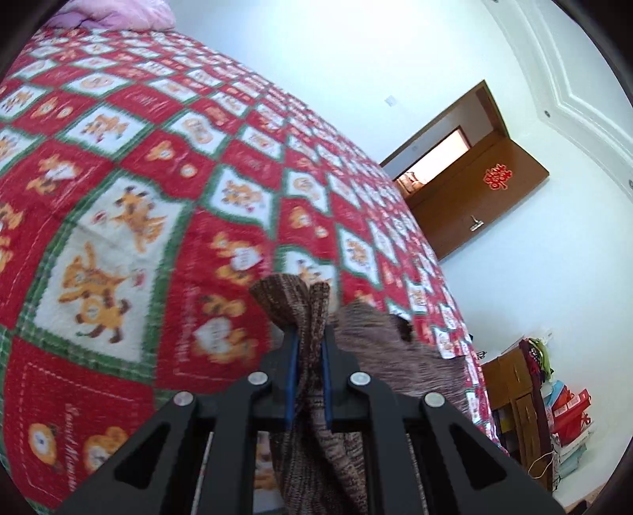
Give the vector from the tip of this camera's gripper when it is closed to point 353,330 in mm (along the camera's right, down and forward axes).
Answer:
(43, 24, 97)

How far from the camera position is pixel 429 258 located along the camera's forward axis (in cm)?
76.4

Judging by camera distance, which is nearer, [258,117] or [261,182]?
[261,182]

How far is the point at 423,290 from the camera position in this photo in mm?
522

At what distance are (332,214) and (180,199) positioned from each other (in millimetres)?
241

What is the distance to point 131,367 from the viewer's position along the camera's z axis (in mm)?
101

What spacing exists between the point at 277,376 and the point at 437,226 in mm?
2773

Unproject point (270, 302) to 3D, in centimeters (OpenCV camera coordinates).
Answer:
(-2.0, 1.6, 12.3)

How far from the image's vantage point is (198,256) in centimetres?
18.0

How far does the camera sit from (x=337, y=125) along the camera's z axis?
187.4cm

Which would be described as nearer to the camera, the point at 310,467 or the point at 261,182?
the point at 310,467

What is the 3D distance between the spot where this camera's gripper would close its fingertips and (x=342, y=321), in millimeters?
102

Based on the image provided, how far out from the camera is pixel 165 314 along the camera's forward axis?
0.14 meters

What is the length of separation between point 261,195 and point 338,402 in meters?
0.27

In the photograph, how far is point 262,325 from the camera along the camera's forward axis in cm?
18.7

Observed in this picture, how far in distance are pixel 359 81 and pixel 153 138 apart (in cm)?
205.6

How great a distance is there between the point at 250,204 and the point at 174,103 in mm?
219

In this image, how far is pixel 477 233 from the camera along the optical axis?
6.518ft

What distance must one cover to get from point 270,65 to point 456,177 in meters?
2.30

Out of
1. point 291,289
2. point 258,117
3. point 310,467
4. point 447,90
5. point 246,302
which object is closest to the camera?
point 310,467

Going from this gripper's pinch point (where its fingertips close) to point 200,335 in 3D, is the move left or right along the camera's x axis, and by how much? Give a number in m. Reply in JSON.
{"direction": "left", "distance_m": 0.073}

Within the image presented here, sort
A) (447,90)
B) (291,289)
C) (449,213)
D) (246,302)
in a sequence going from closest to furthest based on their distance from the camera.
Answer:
1. (291,289)
2. (246,302)
3. (447,90)
4. (449,213)

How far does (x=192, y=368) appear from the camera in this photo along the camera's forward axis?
130mm

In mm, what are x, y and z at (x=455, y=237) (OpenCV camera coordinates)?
(1511, -339, 2175)

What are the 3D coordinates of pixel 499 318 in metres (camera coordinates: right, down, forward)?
(1.702, 0.434, 1.648)

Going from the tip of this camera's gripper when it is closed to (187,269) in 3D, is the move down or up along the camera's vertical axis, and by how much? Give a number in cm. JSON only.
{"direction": "up", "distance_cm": 3.5}

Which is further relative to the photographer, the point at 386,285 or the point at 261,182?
the point at 386,285
